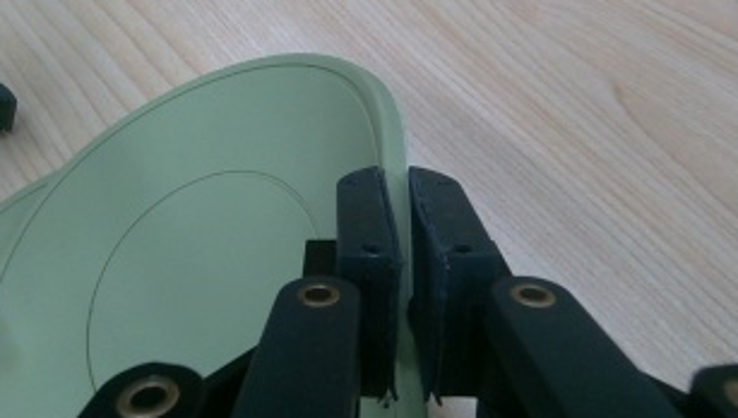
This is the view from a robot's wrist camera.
point 301,3 range from camera:
207 mm
point 155,30 distance from viewpoint:
210 mm
point 128,121 distance from lens:
178 mm
point 51,409 / point 128,121 distance:
93 mm
point 51,409 z-depth:
150 mm
